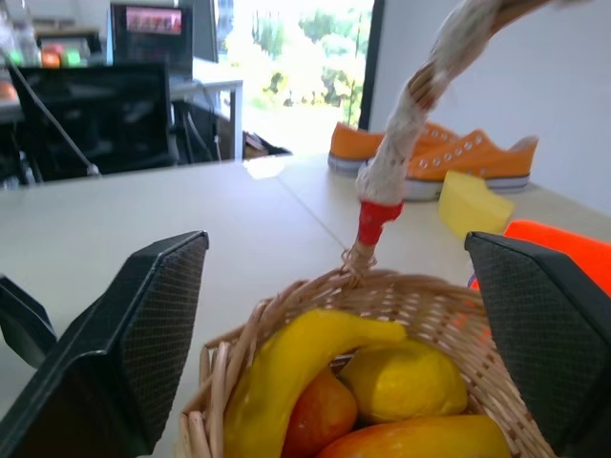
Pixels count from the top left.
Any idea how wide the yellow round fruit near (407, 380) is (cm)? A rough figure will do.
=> 4 cm
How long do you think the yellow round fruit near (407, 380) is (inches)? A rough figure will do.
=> 3 in
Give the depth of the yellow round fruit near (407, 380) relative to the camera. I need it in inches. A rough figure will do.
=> 8 in
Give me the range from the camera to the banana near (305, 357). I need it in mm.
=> 188 mm
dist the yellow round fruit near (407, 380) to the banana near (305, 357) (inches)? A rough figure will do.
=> 3 in
